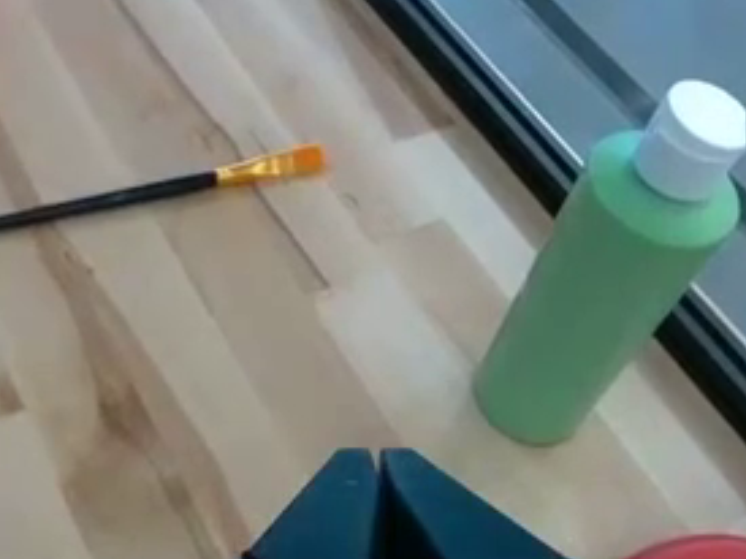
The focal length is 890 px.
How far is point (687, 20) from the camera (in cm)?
202.1
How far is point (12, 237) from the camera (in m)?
0.40
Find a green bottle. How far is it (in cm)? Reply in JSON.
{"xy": [649, 213], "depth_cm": 26.7}
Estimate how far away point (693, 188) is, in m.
0.26
